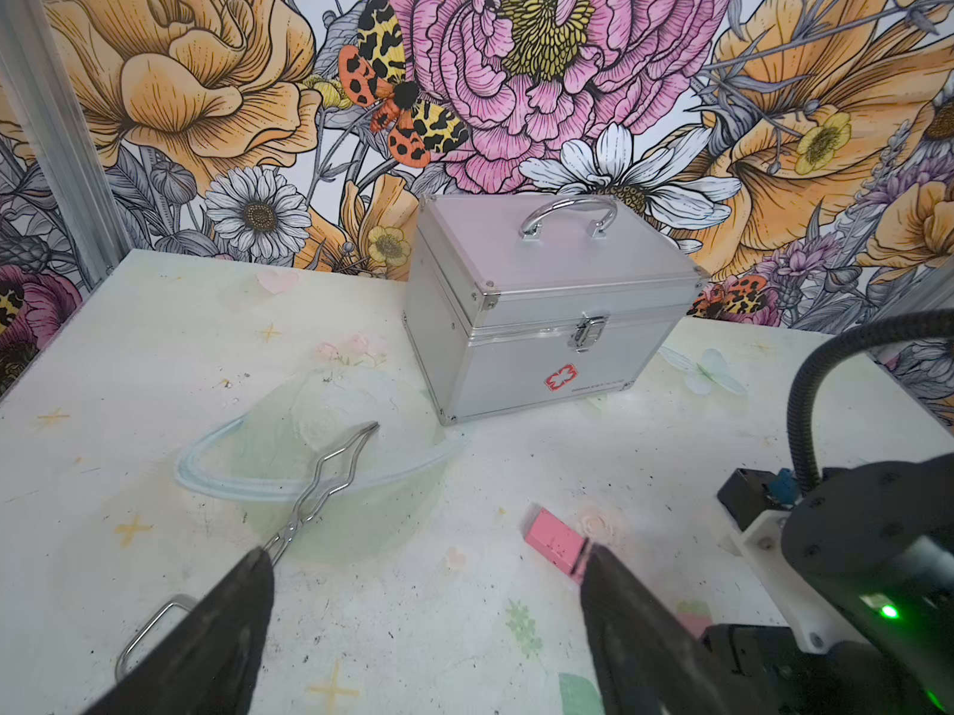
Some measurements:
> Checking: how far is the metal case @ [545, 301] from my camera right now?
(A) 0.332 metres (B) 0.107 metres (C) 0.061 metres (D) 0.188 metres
(A)
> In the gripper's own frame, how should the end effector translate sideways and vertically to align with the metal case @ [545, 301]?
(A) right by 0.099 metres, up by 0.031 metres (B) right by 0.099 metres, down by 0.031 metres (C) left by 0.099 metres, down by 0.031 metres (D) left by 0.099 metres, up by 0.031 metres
(B)
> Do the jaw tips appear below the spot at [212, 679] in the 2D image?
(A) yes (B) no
(B)
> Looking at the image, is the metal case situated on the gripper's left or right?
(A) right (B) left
(A)
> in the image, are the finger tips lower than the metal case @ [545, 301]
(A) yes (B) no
(A)
